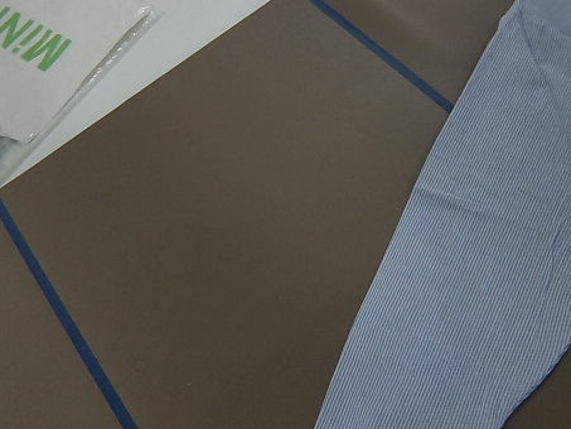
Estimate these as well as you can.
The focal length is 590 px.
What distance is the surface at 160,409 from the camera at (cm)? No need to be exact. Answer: The surface at 160,409 sits about 48 centimetres away.
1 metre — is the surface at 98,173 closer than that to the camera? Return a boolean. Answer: True
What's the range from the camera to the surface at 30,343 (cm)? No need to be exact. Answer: Its depth is about 52 centimetres.
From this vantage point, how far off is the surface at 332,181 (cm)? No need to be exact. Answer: Around 55 centimetres.
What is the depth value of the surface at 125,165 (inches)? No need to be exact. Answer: The camera is 23 inches from the surface at 125,165.
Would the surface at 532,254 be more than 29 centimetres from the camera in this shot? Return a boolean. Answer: True
